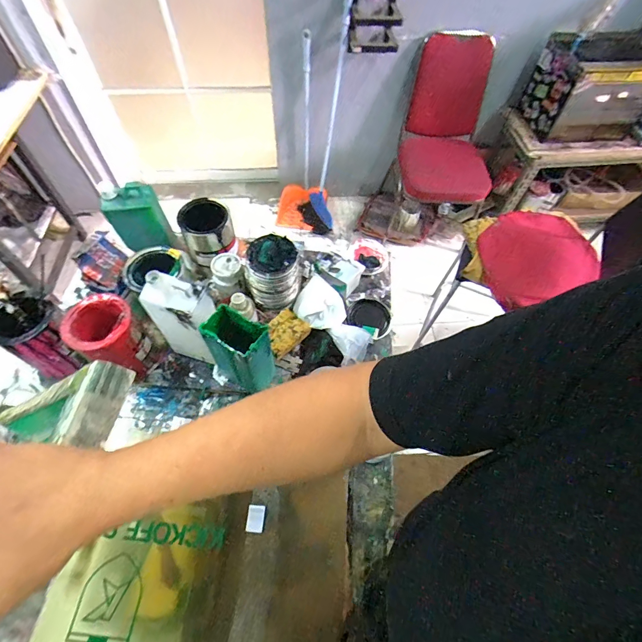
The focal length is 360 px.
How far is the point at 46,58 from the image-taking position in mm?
1551

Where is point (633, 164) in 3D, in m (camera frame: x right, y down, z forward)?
(1.585, -0.792, 1.822)

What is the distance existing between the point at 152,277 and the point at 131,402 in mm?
286

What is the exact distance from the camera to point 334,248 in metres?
1.993

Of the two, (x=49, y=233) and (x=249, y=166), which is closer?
(x=49, y=233)

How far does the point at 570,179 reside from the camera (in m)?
1.865

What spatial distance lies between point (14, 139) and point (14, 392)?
1502mm

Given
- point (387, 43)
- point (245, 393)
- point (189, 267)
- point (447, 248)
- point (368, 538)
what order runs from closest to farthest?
1. point (368, 538)
2. point (245, 393)
3. point (189, 267)
4. point (387, 43)
5. point (447, 248)

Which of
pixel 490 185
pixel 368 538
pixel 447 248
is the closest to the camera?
pixel 368 538

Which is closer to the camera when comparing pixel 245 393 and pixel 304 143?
pixel 245 393

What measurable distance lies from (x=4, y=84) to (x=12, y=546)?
2019 mm

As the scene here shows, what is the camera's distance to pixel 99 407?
0.318 metres

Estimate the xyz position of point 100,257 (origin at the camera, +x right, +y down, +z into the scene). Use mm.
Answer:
(-413, -119, 673)

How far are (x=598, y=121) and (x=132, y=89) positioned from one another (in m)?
2.269

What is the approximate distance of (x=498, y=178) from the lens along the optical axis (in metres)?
1.850

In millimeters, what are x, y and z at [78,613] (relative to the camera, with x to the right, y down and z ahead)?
(-361, 435, 533)

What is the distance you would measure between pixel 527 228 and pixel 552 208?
1006 millimetres

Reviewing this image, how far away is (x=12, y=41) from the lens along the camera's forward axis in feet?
4.695

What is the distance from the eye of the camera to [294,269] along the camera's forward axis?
0.703m

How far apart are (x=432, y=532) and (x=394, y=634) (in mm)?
153

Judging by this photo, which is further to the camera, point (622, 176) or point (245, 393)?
point (622, 176)

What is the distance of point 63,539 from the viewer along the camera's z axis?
0.240 metres

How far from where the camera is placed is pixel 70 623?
53.0 cm
